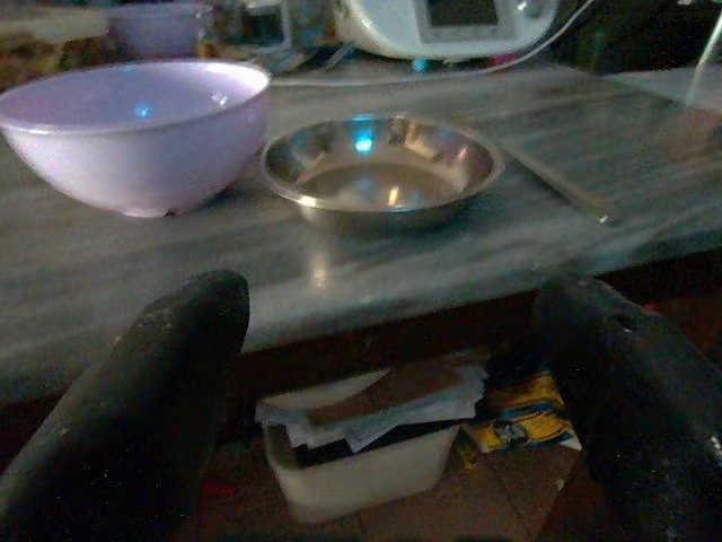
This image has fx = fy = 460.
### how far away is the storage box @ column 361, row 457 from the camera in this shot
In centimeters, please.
71.7 centimeters.

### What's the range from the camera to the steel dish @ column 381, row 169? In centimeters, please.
30.9 centimeters.

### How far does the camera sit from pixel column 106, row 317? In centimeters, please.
20.4 centimeters.

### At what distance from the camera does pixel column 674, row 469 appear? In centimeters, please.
6.0 centimeters.

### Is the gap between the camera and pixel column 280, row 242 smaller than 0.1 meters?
Nope.

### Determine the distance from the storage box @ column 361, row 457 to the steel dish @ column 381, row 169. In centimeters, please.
54.7 centimeters.

